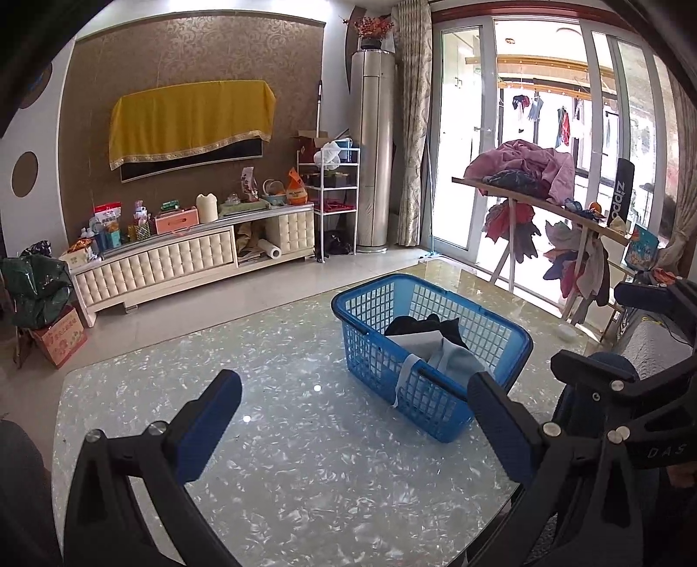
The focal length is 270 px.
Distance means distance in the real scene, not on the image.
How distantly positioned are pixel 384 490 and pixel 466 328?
0.892ft

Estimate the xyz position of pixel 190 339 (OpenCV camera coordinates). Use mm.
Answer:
(-334, 96, 473)

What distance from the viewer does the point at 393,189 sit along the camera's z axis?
2.173 metres

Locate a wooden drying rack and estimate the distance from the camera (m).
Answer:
[544,204], 0.590 m

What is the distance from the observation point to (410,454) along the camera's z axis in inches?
11.62

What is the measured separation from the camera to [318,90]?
1662mm

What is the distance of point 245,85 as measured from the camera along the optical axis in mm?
1300

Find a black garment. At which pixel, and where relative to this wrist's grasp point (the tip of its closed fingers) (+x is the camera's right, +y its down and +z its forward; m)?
[417,325], offset (0.101, 0.016, 0.268)

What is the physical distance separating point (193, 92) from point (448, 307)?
1.885 m

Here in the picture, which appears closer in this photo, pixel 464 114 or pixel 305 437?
pixel 305 437

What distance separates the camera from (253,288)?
1553 mm

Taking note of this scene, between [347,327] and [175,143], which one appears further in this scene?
[175,143]

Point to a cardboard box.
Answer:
[59, 338]

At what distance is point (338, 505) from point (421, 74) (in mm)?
2389

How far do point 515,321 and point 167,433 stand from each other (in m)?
0.687

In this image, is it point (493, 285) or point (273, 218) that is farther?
point (273, 218)

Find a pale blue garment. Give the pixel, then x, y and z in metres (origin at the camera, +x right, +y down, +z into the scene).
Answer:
(453, 362), at (0.123, 0.085, 0.302)

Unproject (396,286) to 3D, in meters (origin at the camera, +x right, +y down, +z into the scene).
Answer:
(0.076, -0.011, 0.460)

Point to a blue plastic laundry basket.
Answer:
[370, 318]

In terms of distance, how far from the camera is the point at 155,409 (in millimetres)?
311

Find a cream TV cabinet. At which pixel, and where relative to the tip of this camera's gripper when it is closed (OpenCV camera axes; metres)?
(174, 261), offset (-1.046, -0.218, 1.178)

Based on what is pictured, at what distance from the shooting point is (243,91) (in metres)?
1.313

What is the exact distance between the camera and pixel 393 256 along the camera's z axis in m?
2.113
